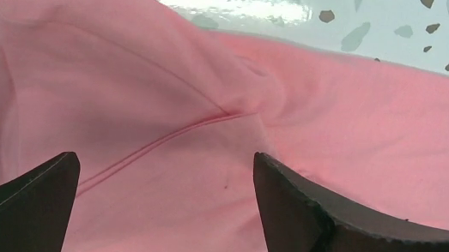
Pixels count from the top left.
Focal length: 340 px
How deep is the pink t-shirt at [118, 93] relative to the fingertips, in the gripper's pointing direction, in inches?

2.0 in

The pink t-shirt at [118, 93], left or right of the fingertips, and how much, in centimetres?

Left: 2.8 cm

